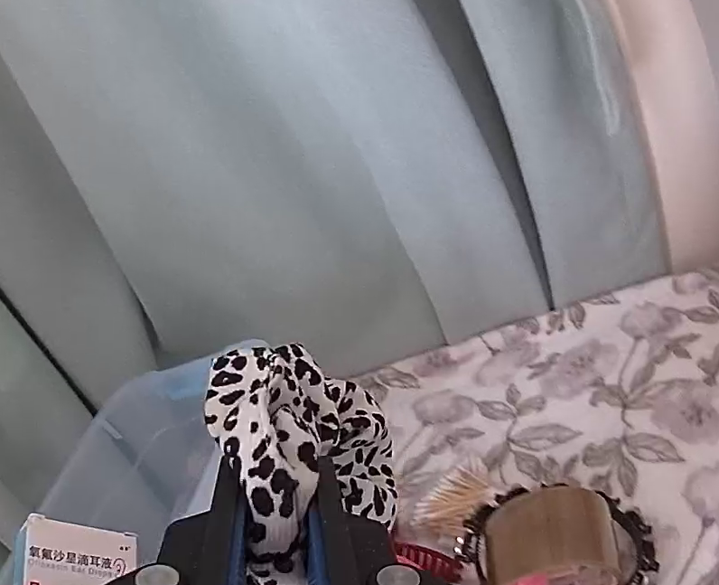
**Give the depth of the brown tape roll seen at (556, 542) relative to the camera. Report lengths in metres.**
0.274 metres.

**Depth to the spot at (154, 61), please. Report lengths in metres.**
0.381 metres.

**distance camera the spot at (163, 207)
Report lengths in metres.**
0.450 metres.

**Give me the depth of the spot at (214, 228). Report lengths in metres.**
0.468 metres.

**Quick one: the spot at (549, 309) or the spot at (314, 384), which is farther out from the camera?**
The spot at (549, 309).

